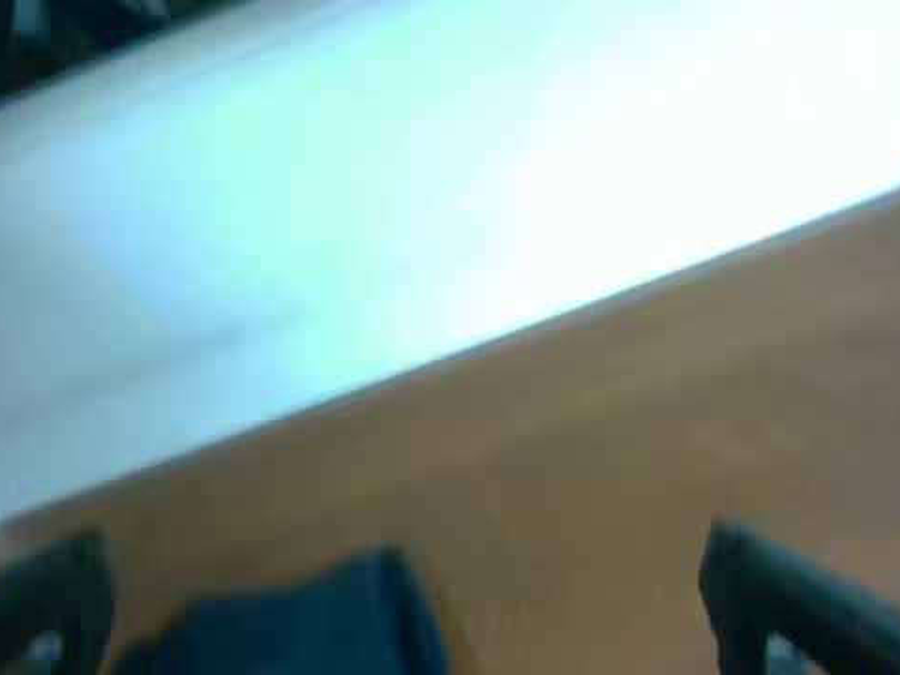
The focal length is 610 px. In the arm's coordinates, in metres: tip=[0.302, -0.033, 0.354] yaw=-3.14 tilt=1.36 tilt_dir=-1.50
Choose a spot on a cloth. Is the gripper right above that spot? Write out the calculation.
Cloth: pixel (345, 625)
Spot straight below the gripper: below the picture
Offset right in the picture ≈ -0.159 m
Offset up in the picture ≈ 0.164 m
Picture right, in the arm's axes = (cos(yaw), sin(yaw)) = (cos(-3.14), sin(-3.14)) = (-1.000, -0.002)
Picture up, in the arm's axes = (-sin(yaw), cos(yaw)) = (0.002, -1.000)
Move = offset right × picture right + offset up × picture up = -0.159 × (-1.000, -0.002) + 0.164 × (0.002, -1.000) = (0.159, -0.164) m
New position = tip + move = (0.302, -0.033) + (0.159, -0.164) = (0.461, -0.197) m
Length of the move = √(0.159² + (-0.164)²) = 0.228 m
Lined up (within 0.02 m)? 0.228 ≥ 0.02, so no
